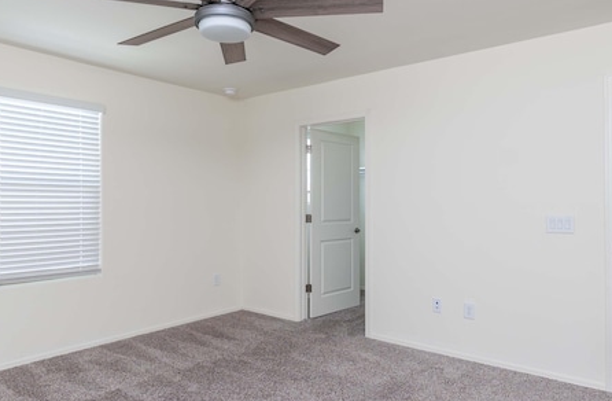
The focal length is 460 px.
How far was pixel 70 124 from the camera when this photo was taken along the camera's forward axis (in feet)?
13.1

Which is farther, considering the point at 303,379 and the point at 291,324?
the point at 291,324

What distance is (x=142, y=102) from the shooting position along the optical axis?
4.45 meters

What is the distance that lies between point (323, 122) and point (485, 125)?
5.36ft

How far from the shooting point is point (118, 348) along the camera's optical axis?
156 inches

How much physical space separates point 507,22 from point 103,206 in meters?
3.48

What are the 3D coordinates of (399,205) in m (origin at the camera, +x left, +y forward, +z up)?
(-0.81, 3.94, -0.04)

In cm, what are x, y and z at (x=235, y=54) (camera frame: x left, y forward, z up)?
(38, 262, 79)

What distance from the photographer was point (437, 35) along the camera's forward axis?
3.19 metres

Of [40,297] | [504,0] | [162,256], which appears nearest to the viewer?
[504,0]

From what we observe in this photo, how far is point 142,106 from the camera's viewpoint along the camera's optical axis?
14.6 ft

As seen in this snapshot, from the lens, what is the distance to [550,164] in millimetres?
3148

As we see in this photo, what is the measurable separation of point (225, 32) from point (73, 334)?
9.84ft

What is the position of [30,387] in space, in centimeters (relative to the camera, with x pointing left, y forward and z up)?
(183, 313, -126)

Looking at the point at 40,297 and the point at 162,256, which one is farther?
the point at 162,256

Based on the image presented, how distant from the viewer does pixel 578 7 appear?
8.90 ft

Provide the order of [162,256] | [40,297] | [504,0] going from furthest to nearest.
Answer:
[162,256], [40,297], [504,0]

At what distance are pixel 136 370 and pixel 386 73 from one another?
3119 mm

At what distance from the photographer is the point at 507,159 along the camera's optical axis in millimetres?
3354

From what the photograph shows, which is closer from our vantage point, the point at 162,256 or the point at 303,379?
the point at 303,379

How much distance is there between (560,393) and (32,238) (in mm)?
4010

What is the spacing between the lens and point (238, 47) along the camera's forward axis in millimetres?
2544

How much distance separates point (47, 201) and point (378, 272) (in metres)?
2.79
